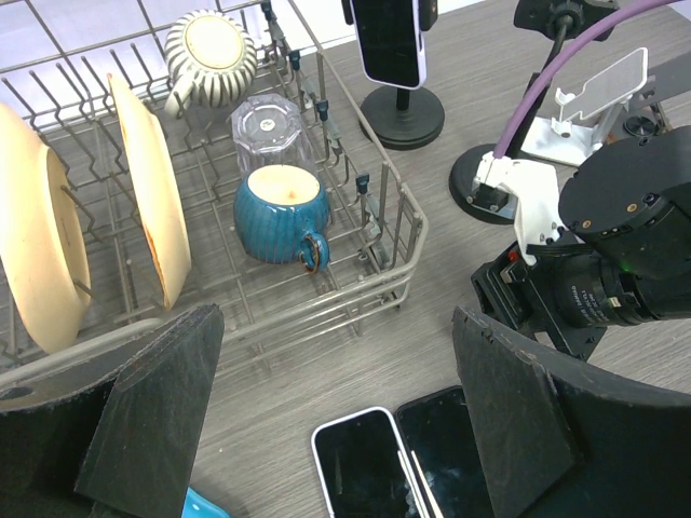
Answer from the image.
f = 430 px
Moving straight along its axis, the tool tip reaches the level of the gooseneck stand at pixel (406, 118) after 15.9 inches.
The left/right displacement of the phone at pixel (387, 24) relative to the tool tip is 1.8 inches to the right.
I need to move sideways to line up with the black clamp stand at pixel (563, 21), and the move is 6.9 inches to the right.
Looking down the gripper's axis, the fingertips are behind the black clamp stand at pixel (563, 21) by 10.7 inches.
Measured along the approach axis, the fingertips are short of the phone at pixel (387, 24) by 13.8 inches.
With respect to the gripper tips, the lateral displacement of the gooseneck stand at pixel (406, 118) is 3.3 inches to the right.
